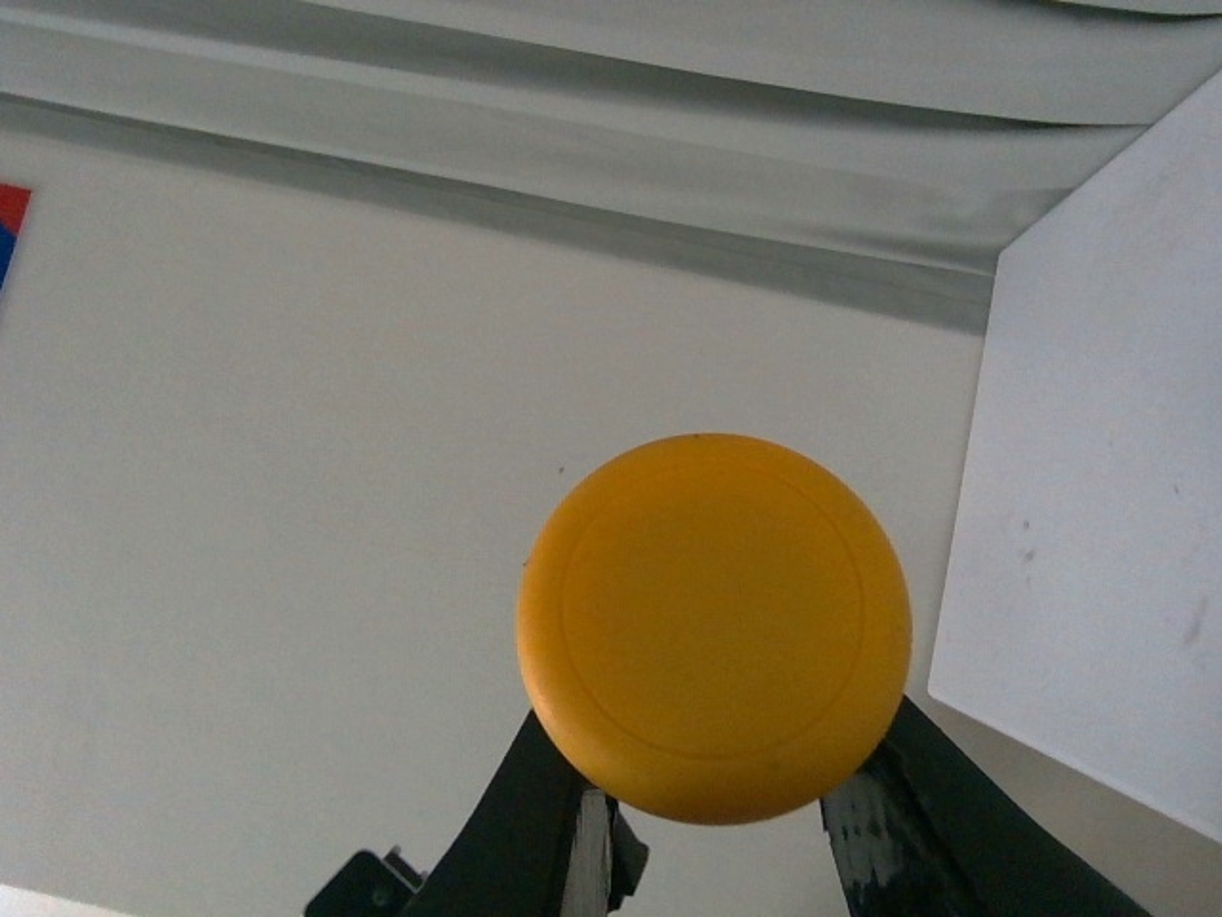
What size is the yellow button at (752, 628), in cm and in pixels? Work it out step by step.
Actual size ≈ 3.5 cm
Endpoints: (518, 628), (909, 628)
Size in the image = 909 − 518 = 391 px
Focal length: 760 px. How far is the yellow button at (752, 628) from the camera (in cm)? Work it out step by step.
Depth = focal length × actual size ÷ size in the image = 760 × 3.5 ÷ 391 = 6.8 cm
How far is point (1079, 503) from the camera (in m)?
0.589
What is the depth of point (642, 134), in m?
0.688
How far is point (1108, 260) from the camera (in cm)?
60.0
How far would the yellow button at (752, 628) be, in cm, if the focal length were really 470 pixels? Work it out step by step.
Depth = focal length × actual size ÷ size in the image = 470 × 3.5 ÷ 391 = 4.2 cm
